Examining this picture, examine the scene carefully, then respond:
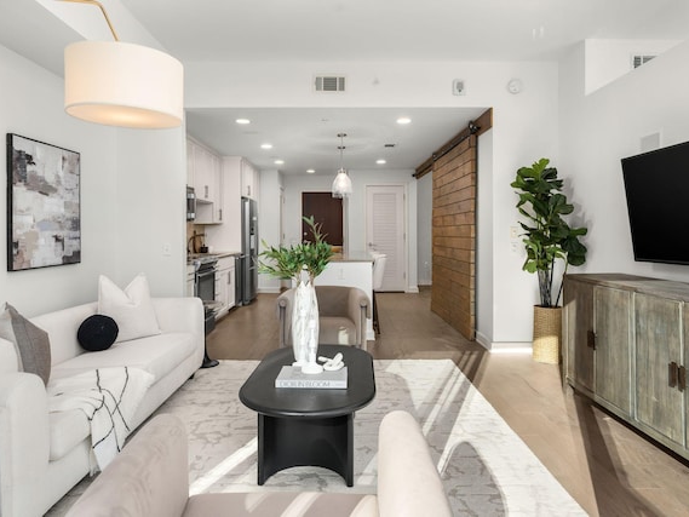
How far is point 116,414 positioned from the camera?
2.28 metres

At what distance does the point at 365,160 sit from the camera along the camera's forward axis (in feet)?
26.8

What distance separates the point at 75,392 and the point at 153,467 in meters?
1.38

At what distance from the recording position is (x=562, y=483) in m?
2.15

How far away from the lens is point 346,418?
2.15m

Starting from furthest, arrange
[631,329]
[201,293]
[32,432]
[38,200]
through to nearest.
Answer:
[201,293] → [38,200] → [631,329] → [32,432]

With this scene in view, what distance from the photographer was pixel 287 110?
15.2 feet

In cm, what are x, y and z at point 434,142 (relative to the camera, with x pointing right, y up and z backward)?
(128, 166, -636)

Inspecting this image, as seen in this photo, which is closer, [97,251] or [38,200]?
[38,200]

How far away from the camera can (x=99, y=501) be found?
876mm

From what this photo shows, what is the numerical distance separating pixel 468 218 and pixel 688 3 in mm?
2617

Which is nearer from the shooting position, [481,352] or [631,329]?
[631,329]

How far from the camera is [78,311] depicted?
10.2 feet

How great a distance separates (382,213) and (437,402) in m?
6.51

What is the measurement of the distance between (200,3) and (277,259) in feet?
7.52

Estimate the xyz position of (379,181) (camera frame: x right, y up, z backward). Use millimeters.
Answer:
(739, 1621, -9360)

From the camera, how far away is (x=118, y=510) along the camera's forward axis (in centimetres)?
88

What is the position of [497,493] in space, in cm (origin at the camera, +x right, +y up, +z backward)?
(71, -109, -207)

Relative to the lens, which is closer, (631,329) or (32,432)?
(32,432)

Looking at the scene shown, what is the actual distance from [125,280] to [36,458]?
2875 millimetres

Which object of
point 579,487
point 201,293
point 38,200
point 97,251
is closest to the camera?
point 579,487

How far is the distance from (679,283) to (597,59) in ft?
7.57

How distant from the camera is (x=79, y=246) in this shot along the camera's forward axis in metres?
3.77
